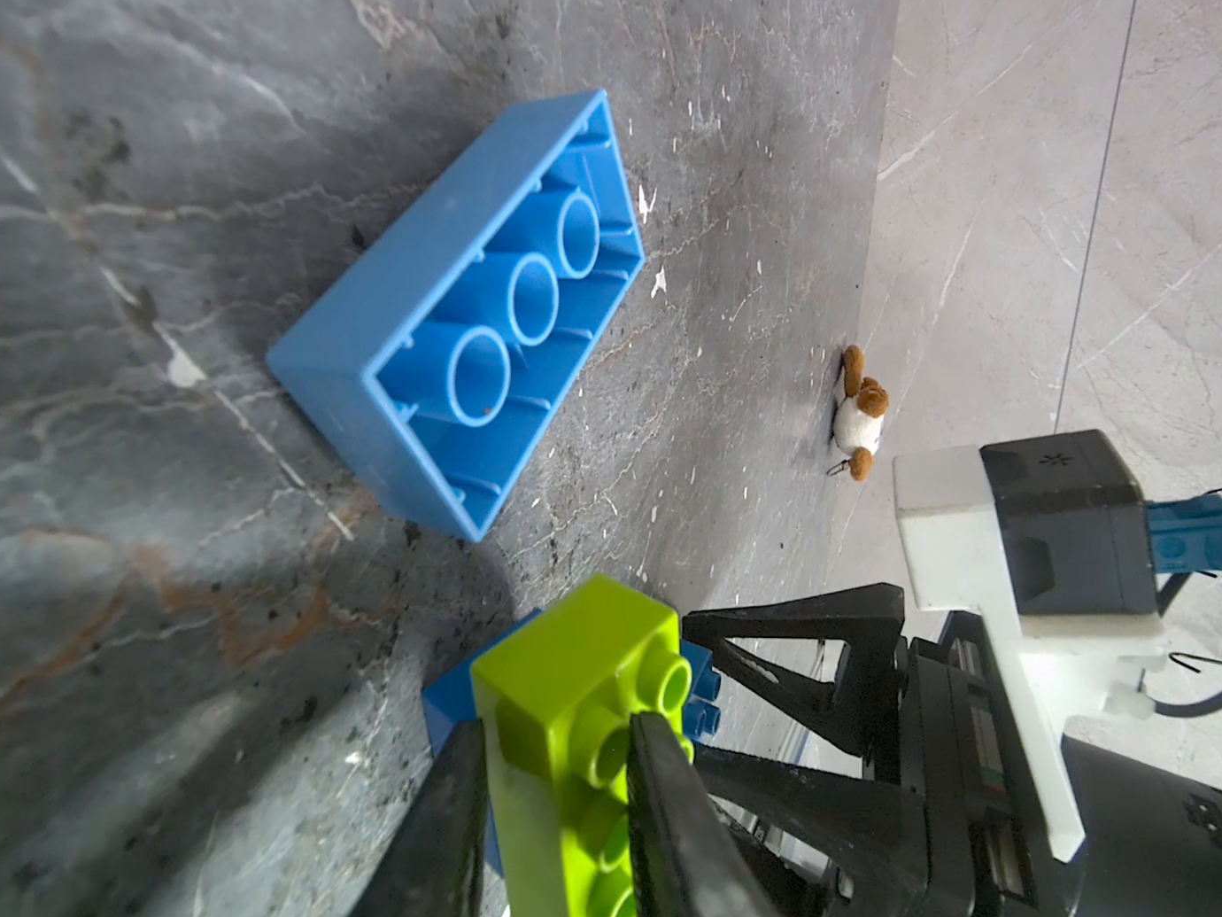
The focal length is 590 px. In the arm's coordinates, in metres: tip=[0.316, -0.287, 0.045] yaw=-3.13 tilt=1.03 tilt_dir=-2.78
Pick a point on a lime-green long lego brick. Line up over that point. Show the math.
Lime-green long lego brick: at (573, 694)
Where the gripper would land: (555, 757)
Gap right in the image ≈ -0.003 m
Gap up in the image ≈ 0.013 m
Image right, in the arm's axes = (cos(yaw), sin(yaw)) = (cos(-3.13), sin(-3.13)) = (-1.000, -0.012)
Image up, in the arm's axes = (-sin(yaw), cos(yaw)) = (0.012, -1.000)
Move = gap right * image right + gap up * image up = -0.003 * (-1.000, -0.012) + 0.013 * (0.012, -1.000) = (0.003, -0.013) m
Goal = tip + move = (0.316, -0.287) + (0.003, -0.013) = (0.319, -0.300) m
Length of the move = sqrt(0.003^2 + (-0.013)^2) = 0.013 m
Lined up before the move (within 0.02 m)? 0.013 < 0.02, so yes
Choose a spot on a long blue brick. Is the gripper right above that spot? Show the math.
Long blue brick: at (453, 317)
Where the gripper would land: (555, 757)
Gap right in the image ≈ -0.008 m
Gap up in the image ≈ 0.065 m
Image right, in the arm's axes = (cos(yaw), sin(yaw)) = (cos(-3.13), sin(-3.13)) = (-1.000, -0.012)
Image up, in the arm's axes = (-sin(yaw), cos(yaw)) = (0.012, -1.000)
Move = gap right * image right + gap up * image up = -0.008 * (-1.000, -0.012) + 0.065 * (0.012, -1.000) = (0.009, -0.065) m
Goal = tip + move = (0.316, -0.287) + (0.009, -0.065) = (0.325, -0.352) m
Length of the move = sqrt(0.009^2 + (-0.065)^2) = 0.066 m
Lined up (within 0.02 m)? 0.066 >= 0.02, so no
